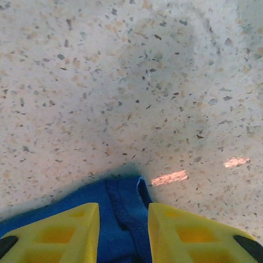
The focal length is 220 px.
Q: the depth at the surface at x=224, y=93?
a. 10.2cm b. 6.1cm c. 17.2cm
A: a. 10.2cm
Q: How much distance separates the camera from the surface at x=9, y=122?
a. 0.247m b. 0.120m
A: b. 0.120m
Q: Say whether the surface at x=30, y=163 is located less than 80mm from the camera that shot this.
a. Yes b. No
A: b. No
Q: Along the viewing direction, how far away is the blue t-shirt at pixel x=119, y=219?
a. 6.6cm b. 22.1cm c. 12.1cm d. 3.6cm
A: c. 12.1cm
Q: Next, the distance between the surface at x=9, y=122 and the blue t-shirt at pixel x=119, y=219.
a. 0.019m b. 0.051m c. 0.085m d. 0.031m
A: c. 0.085m
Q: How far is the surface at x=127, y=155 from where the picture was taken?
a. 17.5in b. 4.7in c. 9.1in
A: b. 4.7in
